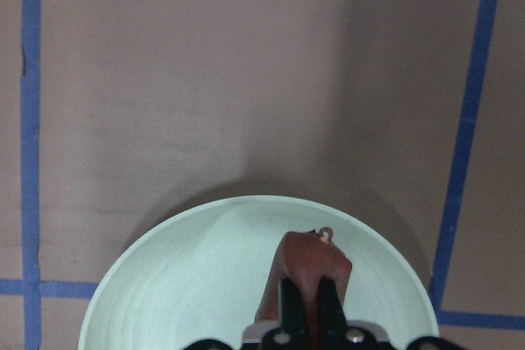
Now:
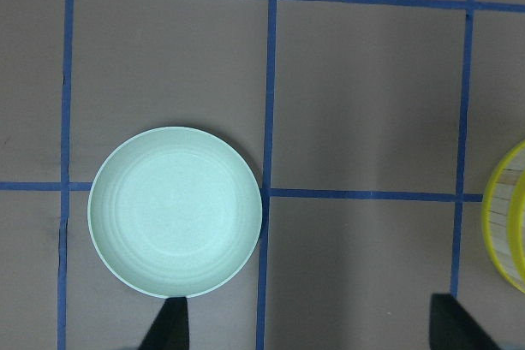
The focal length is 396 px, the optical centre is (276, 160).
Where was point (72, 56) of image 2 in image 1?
[41, 12]
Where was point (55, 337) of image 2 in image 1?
out of view
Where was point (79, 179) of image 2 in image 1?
[60, 276]
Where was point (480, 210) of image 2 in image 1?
out of view
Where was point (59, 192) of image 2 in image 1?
[21, 299]
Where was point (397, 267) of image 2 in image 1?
out of view
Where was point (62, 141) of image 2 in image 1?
[24, 199]
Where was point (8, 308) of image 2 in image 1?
out of view
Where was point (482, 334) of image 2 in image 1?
on the gripper
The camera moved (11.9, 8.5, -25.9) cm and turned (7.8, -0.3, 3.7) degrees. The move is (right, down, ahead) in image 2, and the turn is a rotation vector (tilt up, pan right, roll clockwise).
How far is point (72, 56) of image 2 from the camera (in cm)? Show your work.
Match in image 1: (41, 12)
Lens distortion: small
Without the rotation = (41, 12) rotated by (-7.8, 0.3, -3.7) degrees = (46, 86)
Shift in y = 86 - 56 = 30 px
Pixels from centre = 86 - 160 = -74 px
Depth = (focal length × move down - pixels from centre × move ahead) / shift = (396 × 8.5 - (-74) × (-25.9)) / 30 = (3366 - 1916.6) / 30 = 1449.4 / 30 = 48.3 cm
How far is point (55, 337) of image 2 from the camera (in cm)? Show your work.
Match in image 1: out of view, so can't triangulate
Depth by eye ≈ 48.6 cm
